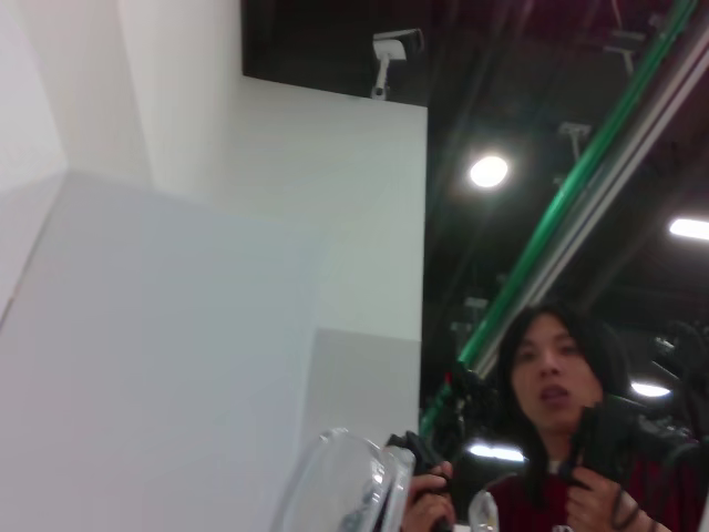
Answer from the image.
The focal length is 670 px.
What's the distance between the surface at 360,156 and the surface at 149,231 (m)? Answer in a sentence.
A string stretched from the surface at 360,156 to the surface at 149,231 would measure 1.76 metres.
Which one's further back, the surface at 462,329 or the surface at 39,85? Answer in a sentence.
In terms of distance to the camera, between the surface at 462,329 and the surface at 39,85 the larger belongs to the surface at 462,329.
At which pixel can you see the person, and how far away, in m? If it isn't there, say "n/a".
553,444, 1.12 metres
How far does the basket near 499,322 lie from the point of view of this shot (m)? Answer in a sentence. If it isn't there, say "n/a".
n/a
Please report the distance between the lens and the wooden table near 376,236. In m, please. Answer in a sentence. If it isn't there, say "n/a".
n/a
